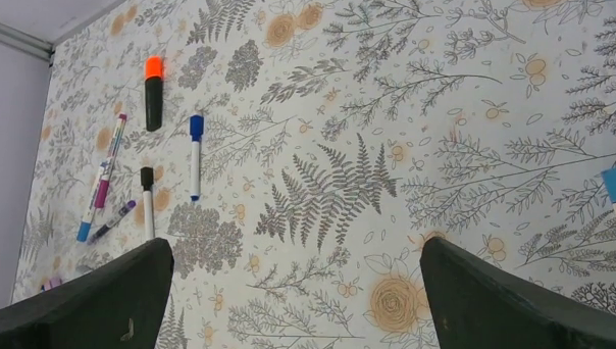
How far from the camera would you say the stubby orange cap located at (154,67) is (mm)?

611 millimetres

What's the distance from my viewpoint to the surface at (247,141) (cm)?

48.3 centimetres

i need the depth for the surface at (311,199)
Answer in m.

0.414 metres

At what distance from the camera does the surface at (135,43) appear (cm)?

68.6 centimetres

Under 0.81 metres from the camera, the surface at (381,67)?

yes

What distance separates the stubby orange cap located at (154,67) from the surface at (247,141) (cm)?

22.4 centimetres

